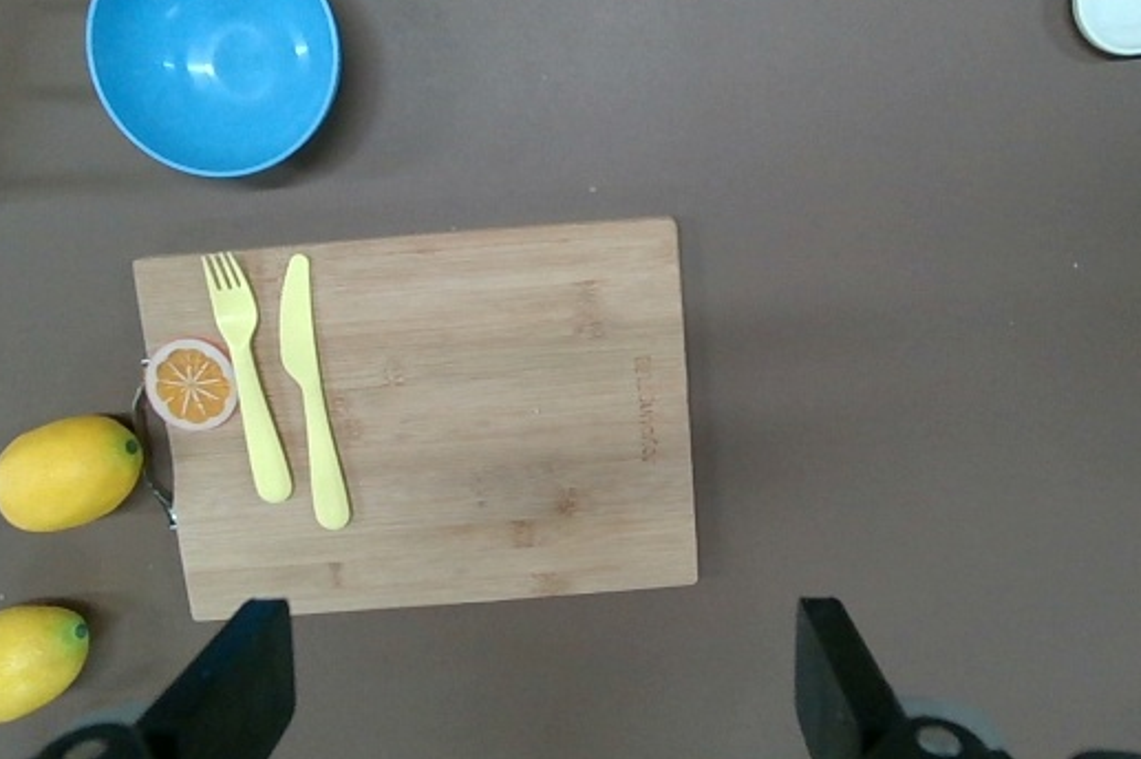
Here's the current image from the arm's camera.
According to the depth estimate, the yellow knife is 52 centimetres from the camera.
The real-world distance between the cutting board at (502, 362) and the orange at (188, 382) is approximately 19 centimetres.
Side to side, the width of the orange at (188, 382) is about 5 centimetres.
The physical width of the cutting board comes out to 32 centimetres.
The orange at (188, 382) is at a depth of 52 centimetres.
